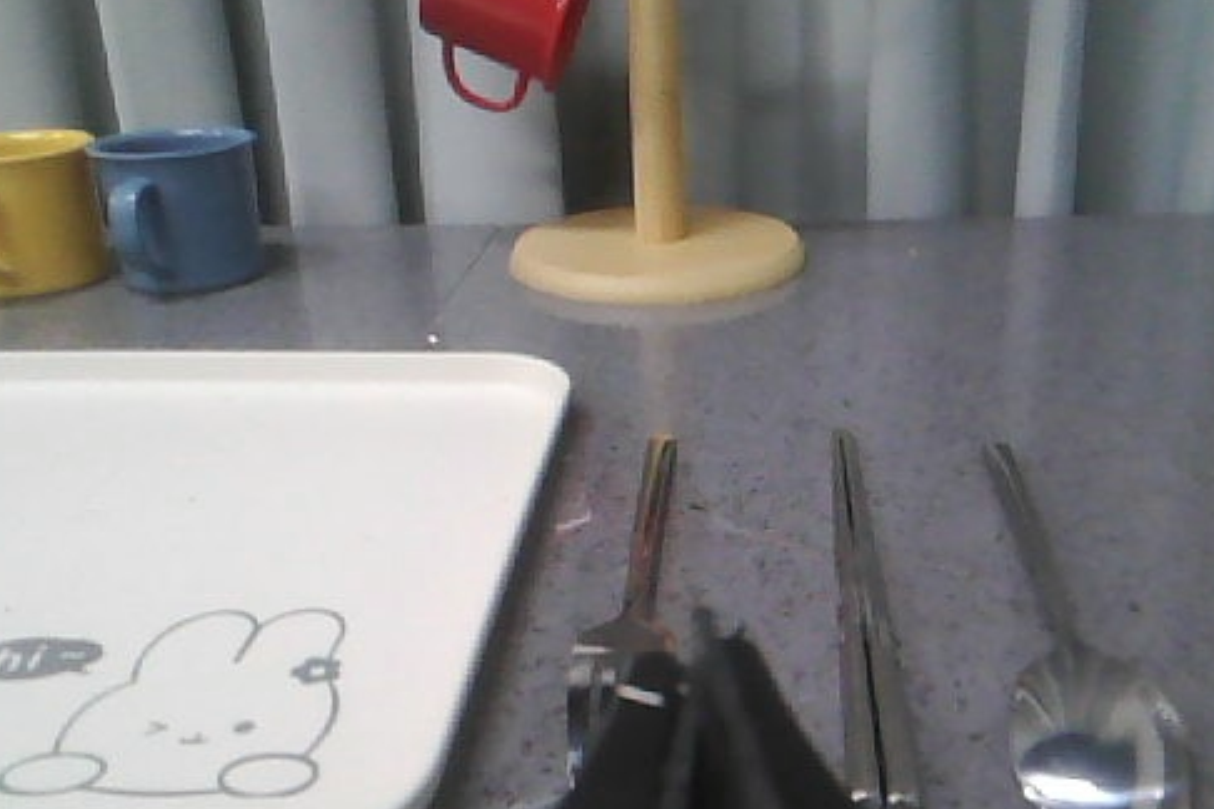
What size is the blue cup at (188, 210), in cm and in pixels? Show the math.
Physical size: about 7.1 cm
Edges: (107, 215), (257, 206)
Apparent size = sqrt((257 - 107)^2 + (215 - 206)^2) = 150 px
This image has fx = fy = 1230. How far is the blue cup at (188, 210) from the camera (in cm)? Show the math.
Distance from the camera = focal length * physical size / apparent size = 1230 * 7.1 / 150 = 58.2 cm
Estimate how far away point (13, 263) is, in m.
0.578
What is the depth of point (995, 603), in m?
0.321
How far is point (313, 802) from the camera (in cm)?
25.1
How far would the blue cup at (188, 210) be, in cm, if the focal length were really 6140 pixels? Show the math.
Distance from the camera = focal length * physical size / apparent size = 6140 * 7.1 / 150 = 290.6 cm
